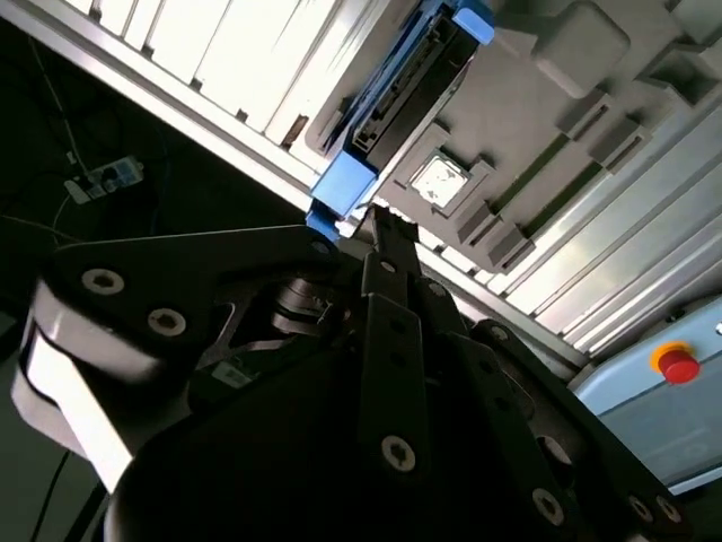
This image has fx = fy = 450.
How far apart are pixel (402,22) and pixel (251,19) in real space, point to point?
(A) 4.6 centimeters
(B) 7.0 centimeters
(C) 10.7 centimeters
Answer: C
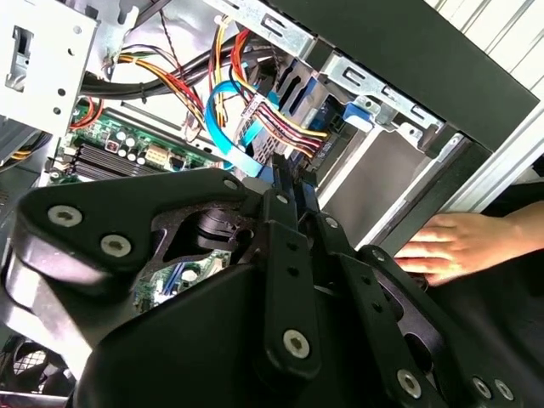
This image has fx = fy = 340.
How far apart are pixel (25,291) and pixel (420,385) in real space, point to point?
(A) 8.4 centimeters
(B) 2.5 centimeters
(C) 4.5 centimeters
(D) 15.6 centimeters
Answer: A
